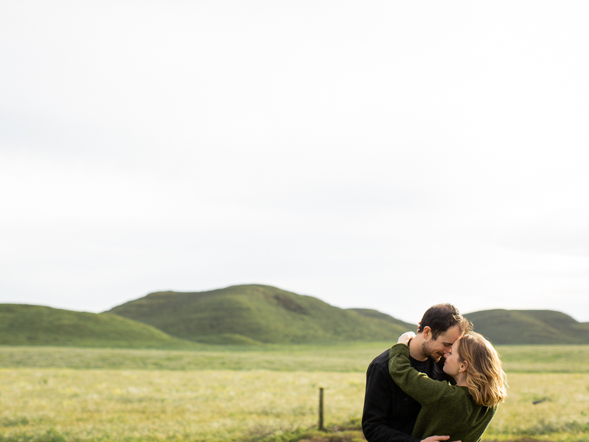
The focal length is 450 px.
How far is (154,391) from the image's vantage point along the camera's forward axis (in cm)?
2653

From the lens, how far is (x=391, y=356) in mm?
3609

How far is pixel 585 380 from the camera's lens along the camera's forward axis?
109ft

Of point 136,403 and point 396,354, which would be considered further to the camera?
point 136,403

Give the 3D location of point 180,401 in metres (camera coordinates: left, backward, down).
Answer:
(5.70, -22.66, 9.07)

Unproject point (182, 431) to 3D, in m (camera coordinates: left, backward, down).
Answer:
(3.79, -15.35, 7.16)

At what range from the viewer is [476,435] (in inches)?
143

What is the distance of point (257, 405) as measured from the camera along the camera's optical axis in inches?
843

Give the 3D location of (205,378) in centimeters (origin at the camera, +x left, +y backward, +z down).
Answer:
(704, -3582, 1246)

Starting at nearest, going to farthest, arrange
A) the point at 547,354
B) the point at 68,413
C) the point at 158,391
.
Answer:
the point at 68,413 < the point at 158,391 < the point at 547,354

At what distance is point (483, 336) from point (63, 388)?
97.5ft

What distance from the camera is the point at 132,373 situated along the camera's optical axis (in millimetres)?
39370

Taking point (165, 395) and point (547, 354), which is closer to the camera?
point (165, 395)

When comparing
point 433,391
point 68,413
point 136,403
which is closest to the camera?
point 433,391

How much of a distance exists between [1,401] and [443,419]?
24633 millimetres

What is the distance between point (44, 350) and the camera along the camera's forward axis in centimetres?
7287

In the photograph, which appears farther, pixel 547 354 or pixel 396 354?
pixel 547 354

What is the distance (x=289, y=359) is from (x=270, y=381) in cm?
3590

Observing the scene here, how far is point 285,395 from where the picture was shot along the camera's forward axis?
25.5m

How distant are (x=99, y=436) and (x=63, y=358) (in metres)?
52.3

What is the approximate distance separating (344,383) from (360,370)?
18.8 meters

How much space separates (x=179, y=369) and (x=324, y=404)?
3136 centimetres

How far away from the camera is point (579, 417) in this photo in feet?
56.0
